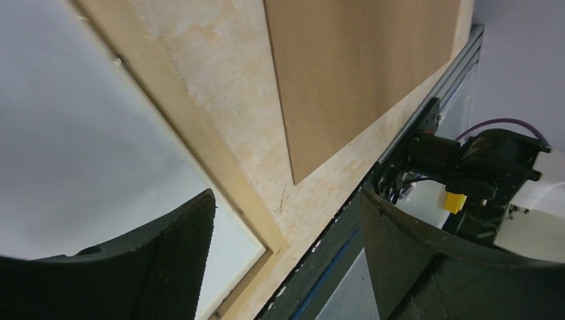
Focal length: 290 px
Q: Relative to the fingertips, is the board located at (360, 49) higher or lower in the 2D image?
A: higher
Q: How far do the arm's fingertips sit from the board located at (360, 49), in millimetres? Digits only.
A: 188
